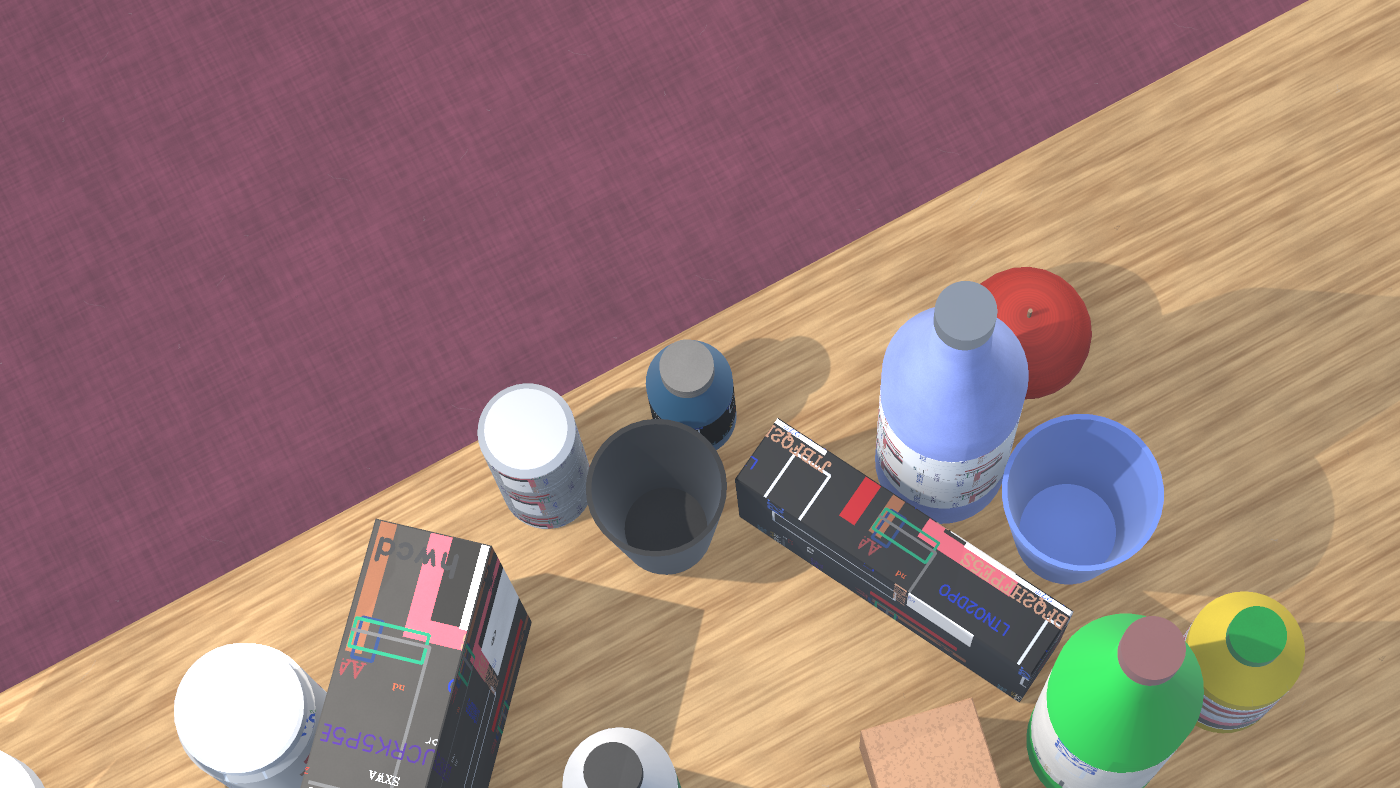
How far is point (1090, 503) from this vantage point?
165.8cm

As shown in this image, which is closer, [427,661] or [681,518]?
[427,661]

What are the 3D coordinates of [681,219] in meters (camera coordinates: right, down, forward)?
(-0.016, -0.148, 2.446)

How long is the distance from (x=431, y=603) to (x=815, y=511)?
237 millimetres

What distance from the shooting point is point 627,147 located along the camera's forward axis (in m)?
2.465

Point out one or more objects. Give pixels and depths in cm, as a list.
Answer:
- bottle [1115,704]: 140.1 cm
- can [535,455]: 154.4 cm

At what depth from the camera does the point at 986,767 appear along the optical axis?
155.8cm

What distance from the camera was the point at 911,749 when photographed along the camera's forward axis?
1.562m

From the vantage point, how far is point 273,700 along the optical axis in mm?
1506

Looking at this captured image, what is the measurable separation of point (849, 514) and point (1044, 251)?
23.6cm

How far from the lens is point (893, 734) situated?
5.133ft

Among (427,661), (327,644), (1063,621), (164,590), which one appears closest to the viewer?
(427,661)

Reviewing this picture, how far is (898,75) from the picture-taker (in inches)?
97.31

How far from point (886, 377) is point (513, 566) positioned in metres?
0.291

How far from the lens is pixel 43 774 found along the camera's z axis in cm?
164.5

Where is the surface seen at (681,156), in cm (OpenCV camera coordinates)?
(-1.6, -20.3, 246.1)

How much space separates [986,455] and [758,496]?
13.4 centimetres
